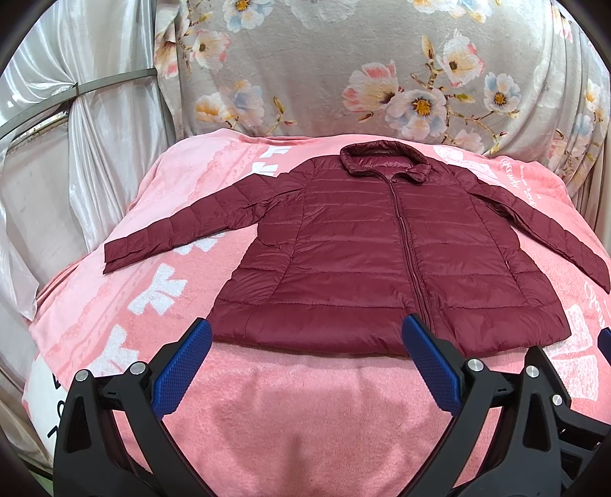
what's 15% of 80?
It's 12
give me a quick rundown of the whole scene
A maroon quilted jacket is spread out on a pink blanket with its sleeves stretched to the sides. Behind it hangs a grey fabric with a flower print, and there's shiny pale fabric on the left. Black gripper parts with blue textured pads show along the bottom and right edge.
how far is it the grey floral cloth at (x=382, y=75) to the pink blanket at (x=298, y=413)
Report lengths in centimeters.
79.0 cm
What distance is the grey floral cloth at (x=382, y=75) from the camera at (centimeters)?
53.5 cm, roughly.
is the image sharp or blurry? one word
Sharp
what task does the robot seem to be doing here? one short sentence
It looks like it's getting ready to fold or handle a garment that's been laid out flat.
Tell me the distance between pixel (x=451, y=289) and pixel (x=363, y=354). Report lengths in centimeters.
They're about 13.5 cm apart.
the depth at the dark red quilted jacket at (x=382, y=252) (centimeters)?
Depth: 32.6 cm.
